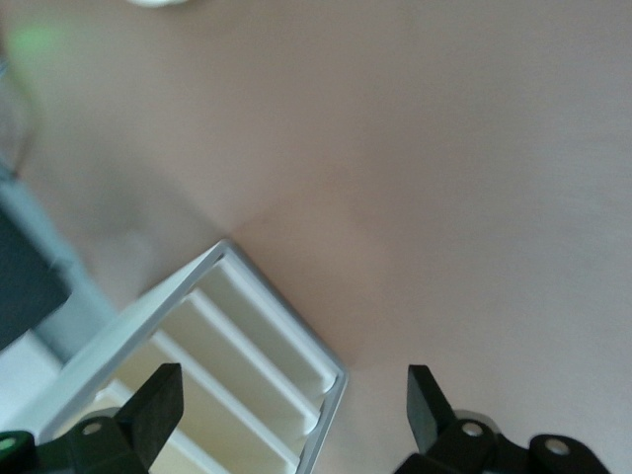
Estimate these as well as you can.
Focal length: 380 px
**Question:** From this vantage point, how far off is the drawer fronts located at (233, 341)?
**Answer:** 19.2 inches.

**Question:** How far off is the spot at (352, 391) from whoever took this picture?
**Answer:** 24.2 inches.

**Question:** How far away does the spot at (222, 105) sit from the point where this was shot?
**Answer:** 15.6 inches.

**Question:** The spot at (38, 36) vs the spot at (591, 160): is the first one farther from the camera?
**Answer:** Yes.

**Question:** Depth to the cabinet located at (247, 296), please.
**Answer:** 20.9 inches.

